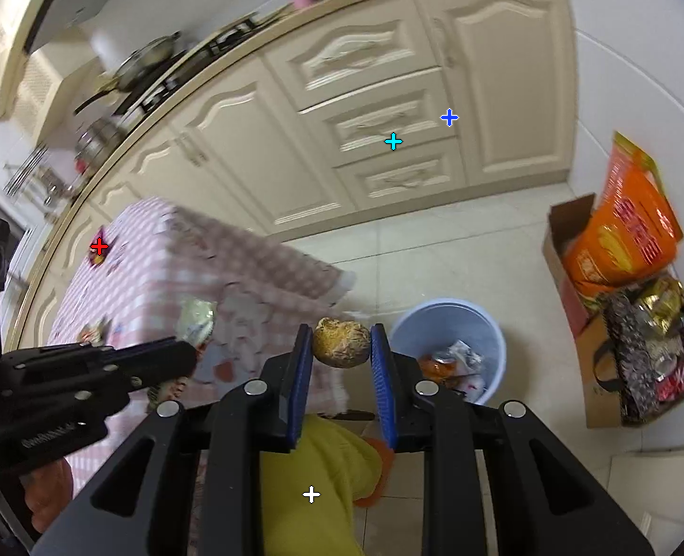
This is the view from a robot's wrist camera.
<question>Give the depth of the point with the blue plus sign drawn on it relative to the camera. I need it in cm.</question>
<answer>67.5 centimeters</answer>
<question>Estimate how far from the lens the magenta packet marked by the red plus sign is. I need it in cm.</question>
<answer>33.6 centimeters</answer>
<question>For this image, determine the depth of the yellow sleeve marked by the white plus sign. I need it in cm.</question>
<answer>27.8 centimeters</answer>
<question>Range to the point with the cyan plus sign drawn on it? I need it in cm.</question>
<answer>76.8 centimeters</answer>
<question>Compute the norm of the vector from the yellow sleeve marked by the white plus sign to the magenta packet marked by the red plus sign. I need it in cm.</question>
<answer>45.7 centimeters</answer>
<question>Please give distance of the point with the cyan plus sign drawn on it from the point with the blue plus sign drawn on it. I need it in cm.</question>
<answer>17.8 centimeters</answer>
